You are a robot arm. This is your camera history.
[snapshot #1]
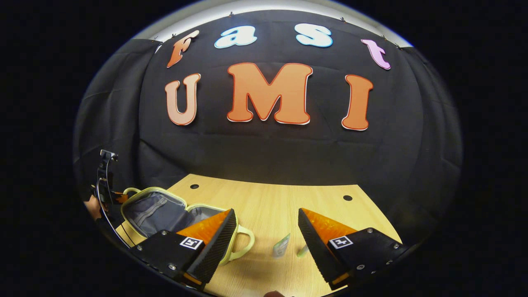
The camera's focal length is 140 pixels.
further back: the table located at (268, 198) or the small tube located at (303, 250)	The table.
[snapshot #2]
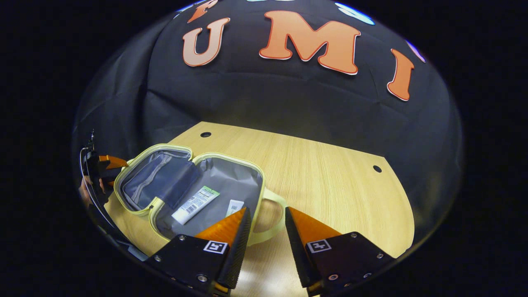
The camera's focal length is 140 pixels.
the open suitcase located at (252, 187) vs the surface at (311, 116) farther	The surface at (311, 116).
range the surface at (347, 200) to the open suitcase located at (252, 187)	28.5 cm.
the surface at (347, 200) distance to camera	31.7 cm.
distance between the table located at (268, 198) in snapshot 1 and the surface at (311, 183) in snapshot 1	24.2 cm.
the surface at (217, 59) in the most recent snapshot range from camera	37.3 cm.
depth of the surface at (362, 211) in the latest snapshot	27.8 cm.
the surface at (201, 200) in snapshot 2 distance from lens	25.0 cm.
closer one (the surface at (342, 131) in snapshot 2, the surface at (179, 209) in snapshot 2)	The surface at (179, 209) in snapshot 2.
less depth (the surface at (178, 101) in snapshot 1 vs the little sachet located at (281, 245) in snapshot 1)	The little sachet located at (281, 245) in snapshot 1.
